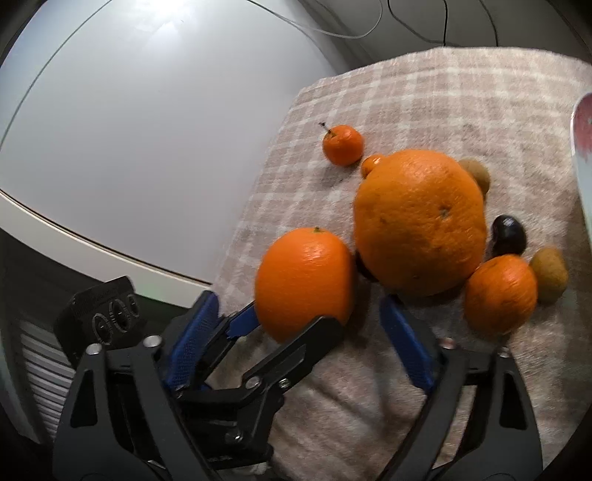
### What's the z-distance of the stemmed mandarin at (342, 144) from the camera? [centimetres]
The z-distance from the camera to the stemmed mandarin at (342, 144) is 17.7 centimetres.

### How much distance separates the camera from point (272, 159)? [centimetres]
Point (272, 159) is at a depth of 29.6 centimetres.

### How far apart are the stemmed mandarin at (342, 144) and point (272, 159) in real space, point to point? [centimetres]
A string stretched from the stemmed mandarin at (342, 144) to point (272, 159) would measure 14.0 centimetres.

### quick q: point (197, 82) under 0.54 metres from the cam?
yes

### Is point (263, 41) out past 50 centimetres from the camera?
no

